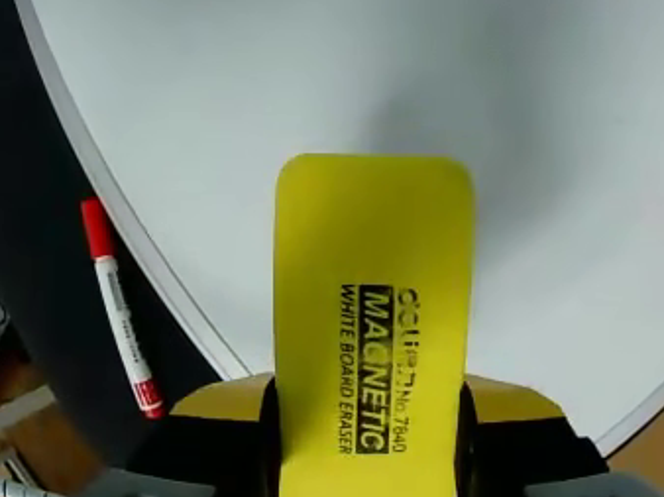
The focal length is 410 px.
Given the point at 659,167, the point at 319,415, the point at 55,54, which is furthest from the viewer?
the point at 55,54

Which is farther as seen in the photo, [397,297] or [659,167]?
[659,167]

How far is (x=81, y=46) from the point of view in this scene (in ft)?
0.744

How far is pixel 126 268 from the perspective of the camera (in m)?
0.239

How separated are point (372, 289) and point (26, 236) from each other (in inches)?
11.65

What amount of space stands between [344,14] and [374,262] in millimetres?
161

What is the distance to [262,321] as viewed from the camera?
0.724 feet

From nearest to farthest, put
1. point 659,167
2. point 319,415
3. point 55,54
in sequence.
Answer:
point 319,415 → point 659,167 → point 55,54

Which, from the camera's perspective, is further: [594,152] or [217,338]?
[217,338]

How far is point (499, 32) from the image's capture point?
0.588 feet

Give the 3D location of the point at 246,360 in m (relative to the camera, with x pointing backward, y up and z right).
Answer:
(-0.226, -0.064, -0.049)

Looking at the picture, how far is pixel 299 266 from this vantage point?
9.4cm

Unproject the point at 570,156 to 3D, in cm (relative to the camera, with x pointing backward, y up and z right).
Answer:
(-18.1, 4.5, 12.1)

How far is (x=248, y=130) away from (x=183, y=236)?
2.75 inches

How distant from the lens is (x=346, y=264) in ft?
0.305

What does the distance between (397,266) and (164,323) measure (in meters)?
0.193

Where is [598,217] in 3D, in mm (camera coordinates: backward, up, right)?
(-182, 13, 137)

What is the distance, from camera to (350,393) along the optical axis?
0.091m

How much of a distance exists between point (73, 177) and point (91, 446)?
21.5cm

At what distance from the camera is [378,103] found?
196 mm

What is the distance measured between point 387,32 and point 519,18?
7.2cm

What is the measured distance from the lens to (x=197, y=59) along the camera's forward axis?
211 mm

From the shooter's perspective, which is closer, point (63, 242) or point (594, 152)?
point (594, 152)
